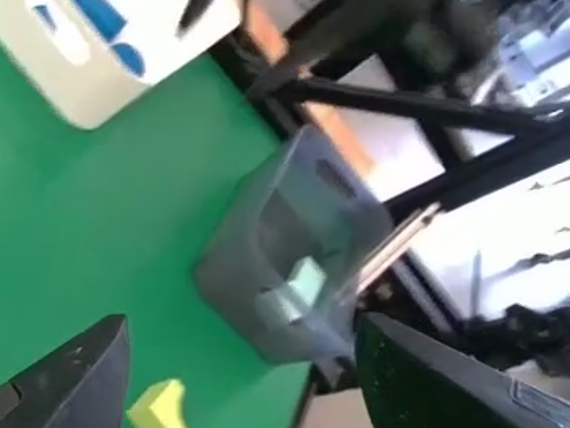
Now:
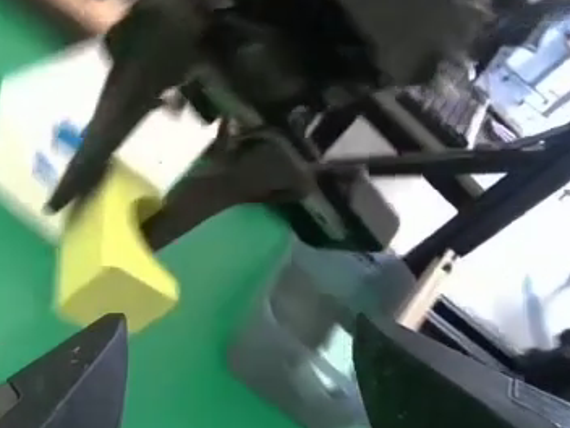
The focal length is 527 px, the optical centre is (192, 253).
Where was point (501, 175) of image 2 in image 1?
[501, 141]
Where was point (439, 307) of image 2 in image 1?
[405, 257]
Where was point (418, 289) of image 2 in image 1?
[393, 235]
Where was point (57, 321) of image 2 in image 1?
[41, 190]
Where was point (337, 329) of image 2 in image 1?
[308, 262]
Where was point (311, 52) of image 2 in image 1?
out of view
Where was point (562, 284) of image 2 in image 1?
[507, 270]
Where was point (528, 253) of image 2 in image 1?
[485, 235]
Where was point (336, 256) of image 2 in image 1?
[323, 186]
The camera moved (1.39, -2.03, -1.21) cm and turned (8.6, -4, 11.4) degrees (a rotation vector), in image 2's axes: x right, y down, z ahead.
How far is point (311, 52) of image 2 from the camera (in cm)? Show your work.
Same point in image 1: out of view, so can't triangulate
Depth: about 19.8 cm
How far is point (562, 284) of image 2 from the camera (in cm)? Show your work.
Same point in image 1: (507, 270)
Lens distortion: small
Corrected for the turn = (507, 270) rotated by (-8.6, 4, -11.4) degrees = (567, 282)
Disparity in x = 567 - 562 = 5 px, too small to triangulate
Depth: about 343.6 cm
